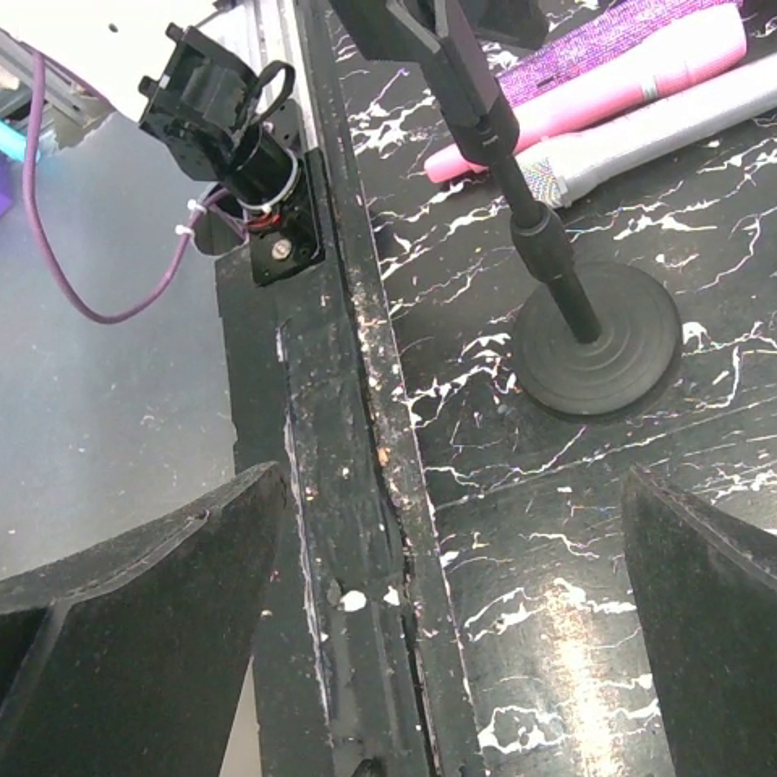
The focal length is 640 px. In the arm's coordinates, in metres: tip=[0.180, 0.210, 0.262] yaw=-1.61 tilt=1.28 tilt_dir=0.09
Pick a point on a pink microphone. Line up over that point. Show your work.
Pink microphone: at (698, 47)
Going straight down, the gripper lands at: (617, 582)
Gap right in the picture ≈ 0.090 m
Gap up in the picture ≈ 0.328 m
Picture right, in the arm's axes = (cos(yaw), sin(yaw)) = (cos(-1.61), sin(-1.61)) = (-0.039, -0.999)
Picture up, in the arm's axes = (-sin(yaw), cos(yaw)) = (0.999, -0.039)
Move = gap right · picture right + gap up · picture up = 0.090 · (-0.039, -0.999) + 0.328 · (0.999, -0.039) = (0.324, -0.103) m
Target = tip + move = (0.180, 0.210) + (0.324, -0.103) = (0.504, 0.107) m
Distance to move = √(0.324² + (-0.103)²) = 0.340 m
Lined up already (within 0.02 m)? 0.340 ≥ 0.02, so no
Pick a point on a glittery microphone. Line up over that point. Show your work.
Glittery microphone: at (628, 23)
Going straight down, the gripper lands at: (617, 582)
Gap right in the picture ≈ 0.050 m
Gap up in the picture ≈ 0.370 m
Picture right, in the arm's axes = (cos(yaw), sin(yaw)) = (cos(-1.61), sin(-1.61)) = (-0.039, -0.999)
Picture up, in the arm's axes = (-sin(yaw), cos(yaw)) = (0.999, -0.039)
Move = gap right · picture right + gap up · picture up = 0.050 · (-0.039, -0.999) + 0.370 · (0.999, -0.039) = (0.368, -0.064) m
Target = tip + move = (0.180, 0.210) + (0.368, -0.064) = (0.548, 0.146) m
Distance to move = √(0.368² + (-0.064)²) = 0.374 m
Lined up already (within 0.02 m)? 0.374 ≥ 0.02, so no
